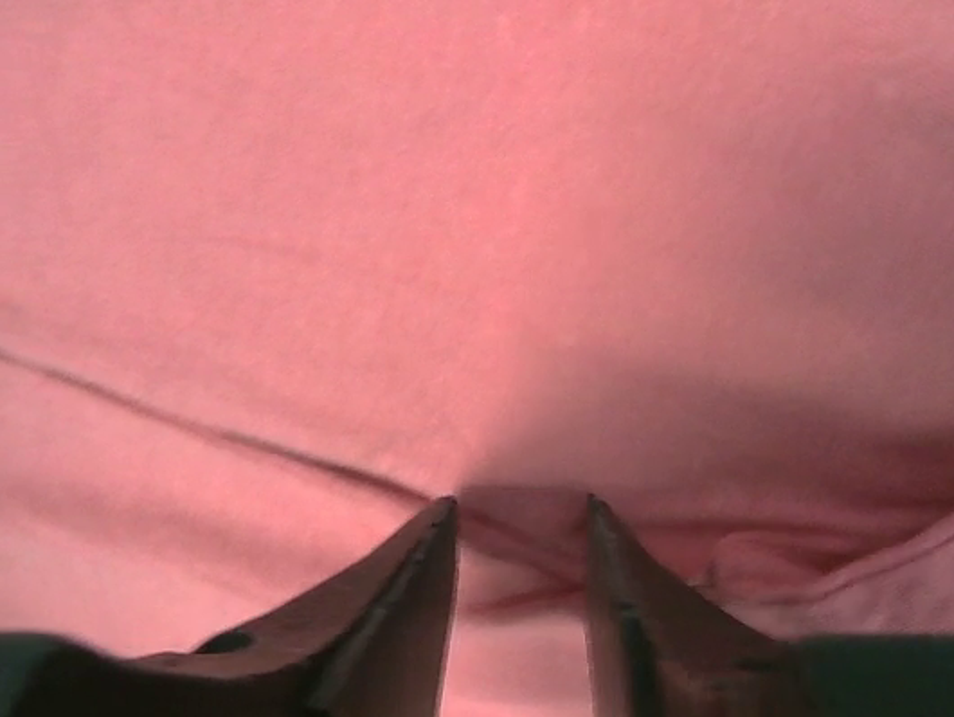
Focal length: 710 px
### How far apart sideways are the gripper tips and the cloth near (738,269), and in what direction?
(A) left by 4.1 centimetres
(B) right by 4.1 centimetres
B

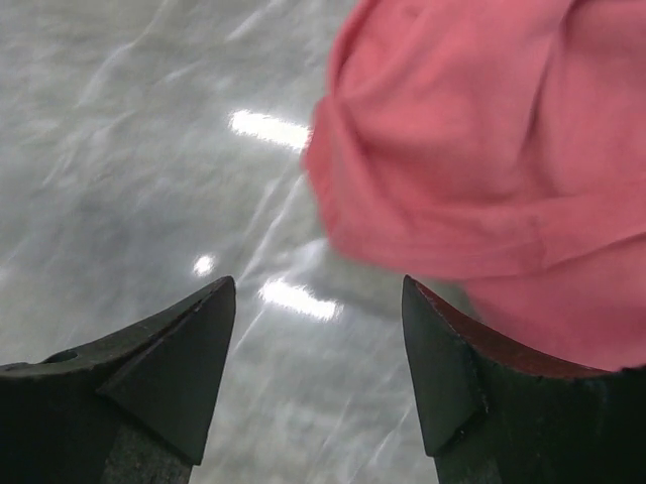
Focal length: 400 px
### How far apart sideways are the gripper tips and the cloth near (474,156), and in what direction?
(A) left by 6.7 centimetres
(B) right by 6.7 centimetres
B

